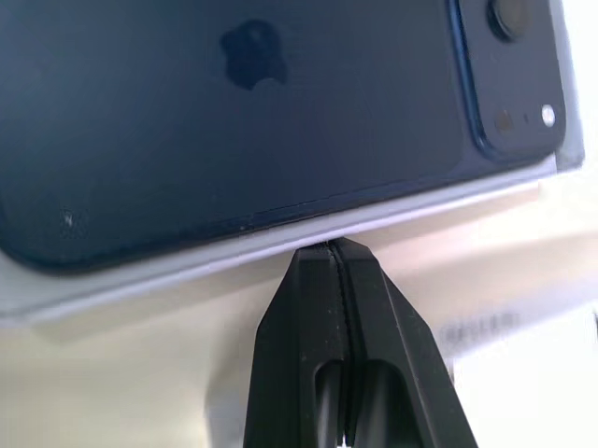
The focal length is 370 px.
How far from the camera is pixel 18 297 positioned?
0.071m

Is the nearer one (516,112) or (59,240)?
(59,240)

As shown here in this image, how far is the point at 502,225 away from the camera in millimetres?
127

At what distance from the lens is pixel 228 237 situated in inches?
3.15

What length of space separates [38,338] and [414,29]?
12.0 cm

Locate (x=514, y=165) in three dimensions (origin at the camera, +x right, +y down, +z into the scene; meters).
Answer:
(0.067, -0.018, 0.110)

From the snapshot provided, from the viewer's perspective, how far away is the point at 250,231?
0.081 metres

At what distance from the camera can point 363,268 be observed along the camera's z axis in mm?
75

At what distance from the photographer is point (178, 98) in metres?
0.076

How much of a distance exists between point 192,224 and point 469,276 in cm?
9.4

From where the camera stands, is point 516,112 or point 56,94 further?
point 516,112

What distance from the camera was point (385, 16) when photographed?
9.2cm

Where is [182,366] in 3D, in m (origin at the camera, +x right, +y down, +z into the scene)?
(-0.028, 0.036, 0.093)

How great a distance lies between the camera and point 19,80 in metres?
0.067

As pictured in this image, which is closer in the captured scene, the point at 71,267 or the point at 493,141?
the point at 71,267

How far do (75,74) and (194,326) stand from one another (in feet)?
0.203

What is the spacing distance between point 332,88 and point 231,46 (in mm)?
24

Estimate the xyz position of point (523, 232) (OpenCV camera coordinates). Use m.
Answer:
(0.083, 0.003, 0.133)

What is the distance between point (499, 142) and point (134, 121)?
9.8 cm

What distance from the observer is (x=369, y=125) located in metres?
0.090

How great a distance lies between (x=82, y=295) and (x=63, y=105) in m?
0.038
